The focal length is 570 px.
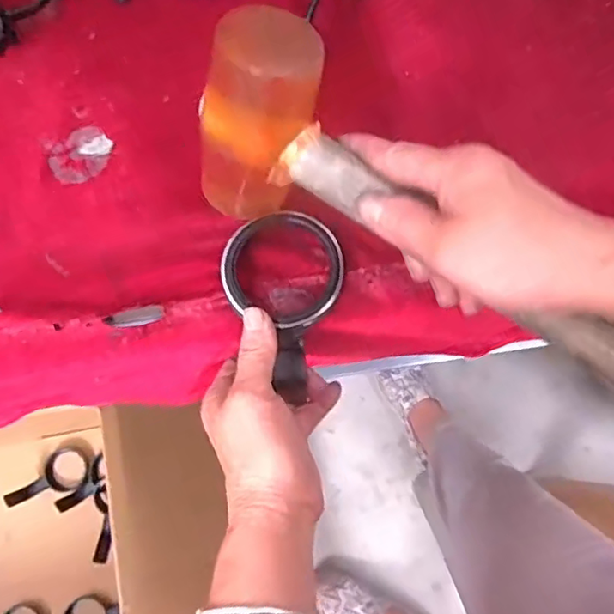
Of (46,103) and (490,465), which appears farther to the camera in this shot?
(490,465)

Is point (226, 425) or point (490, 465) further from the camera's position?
point (490, 465)

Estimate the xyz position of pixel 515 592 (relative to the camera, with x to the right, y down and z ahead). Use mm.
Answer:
(182, 247, 510)

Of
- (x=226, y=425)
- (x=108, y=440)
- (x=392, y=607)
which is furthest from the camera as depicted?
(x=392, y=607)

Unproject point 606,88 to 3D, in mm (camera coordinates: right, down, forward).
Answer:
(205, -150, 377)

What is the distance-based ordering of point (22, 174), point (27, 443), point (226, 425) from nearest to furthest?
point (226, 425) < point (22, 174) < point (27, 443)

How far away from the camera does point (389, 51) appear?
0.383m

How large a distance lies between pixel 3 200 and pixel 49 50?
0.108 meters

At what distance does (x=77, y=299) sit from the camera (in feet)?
1.113

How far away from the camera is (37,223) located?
351mm

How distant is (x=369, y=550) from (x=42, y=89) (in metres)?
0.906

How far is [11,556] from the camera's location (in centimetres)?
96.6

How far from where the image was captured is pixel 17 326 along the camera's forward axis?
338mm

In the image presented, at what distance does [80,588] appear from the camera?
37.76 inches

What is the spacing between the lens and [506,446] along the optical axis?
1.076 m

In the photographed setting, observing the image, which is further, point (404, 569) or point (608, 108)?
point (404, 569)

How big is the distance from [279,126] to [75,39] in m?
0.197

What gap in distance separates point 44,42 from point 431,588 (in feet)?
3.228

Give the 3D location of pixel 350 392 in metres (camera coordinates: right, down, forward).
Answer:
(0.081, 0.157, 1.059)

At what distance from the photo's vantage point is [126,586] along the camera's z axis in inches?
24.22

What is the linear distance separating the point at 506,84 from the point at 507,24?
0.048 m

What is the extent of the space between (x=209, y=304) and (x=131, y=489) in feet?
1.268

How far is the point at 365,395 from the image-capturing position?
1056 millimetres
